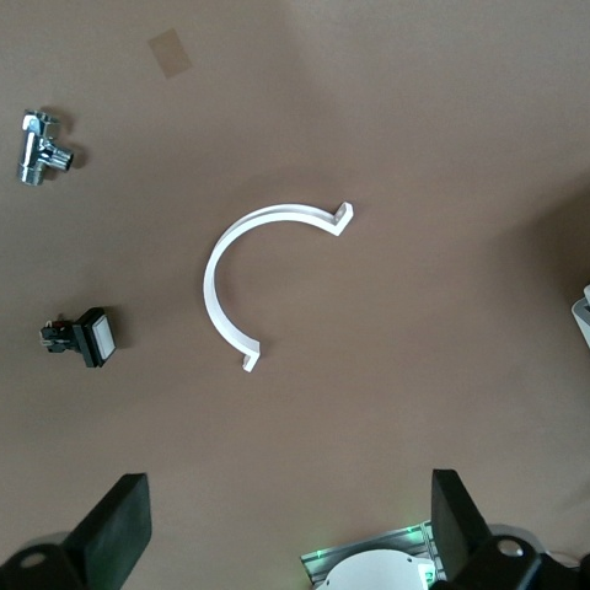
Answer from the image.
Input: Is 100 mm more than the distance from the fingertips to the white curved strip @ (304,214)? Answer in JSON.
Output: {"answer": false}
